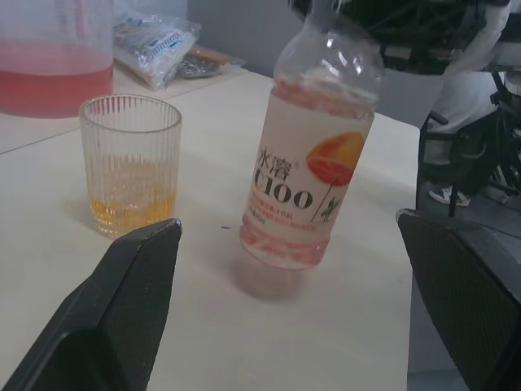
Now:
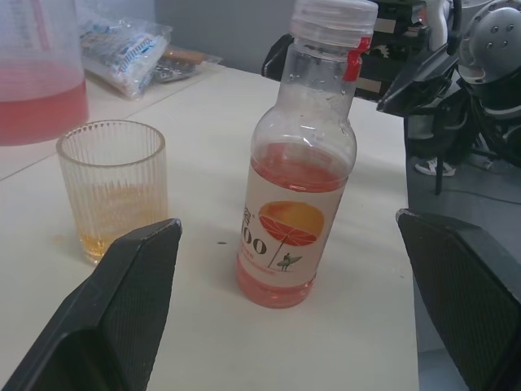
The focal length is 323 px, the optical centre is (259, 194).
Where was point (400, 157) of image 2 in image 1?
[411, 174]
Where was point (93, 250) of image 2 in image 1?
[101, 217]
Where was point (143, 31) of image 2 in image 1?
[173, 26]
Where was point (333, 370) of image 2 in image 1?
[322, 359]
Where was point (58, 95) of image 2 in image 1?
[86, 75]
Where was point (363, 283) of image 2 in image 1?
[362, 282]
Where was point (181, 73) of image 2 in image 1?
[205, 71]
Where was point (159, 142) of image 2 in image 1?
[176, 118]
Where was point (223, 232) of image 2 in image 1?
[228, 218]
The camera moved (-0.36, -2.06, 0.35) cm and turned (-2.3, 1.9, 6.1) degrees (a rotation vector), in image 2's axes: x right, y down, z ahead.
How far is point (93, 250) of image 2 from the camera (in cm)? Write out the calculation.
In image 1: (101, 217)
Lens distortion: small
With the camera's turn undone = (101, 217) rotated by (2.3, -1.9, -6.1) degrees = (91, 222)
Shift in y = 222 - 250 = -28 px
Pixels from centre = 222 - 194 = 28 px
Depth = (focal length × move down - pixels from centre × move ahead) / shift = (323 × (-2.06) - 28 × 0.35) / (-28) = (-665.38 - 9.8) / (-28) = -675.18 / (-28) = 24.1 cm
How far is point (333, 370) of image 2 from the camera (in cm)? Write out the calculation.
In image 1: (322, 359)
Lens distortion: small
With the camera's turn undone = (322, 359) rotated by (2.3, -1.9, -6.1) degrees = (326, 335)
Shift in y = 335 - 370 = -35 px
Pixels from centre = 335 - 194 = 141 px
Depth = (focal length × move down - pixels from centre × move ahead) / shift = (323 × (-2.06) - 141 × 0.35) / (-35) = (-665.38 - 49.35) / (-35) = -714.73 / (-35) = 20.4 cm
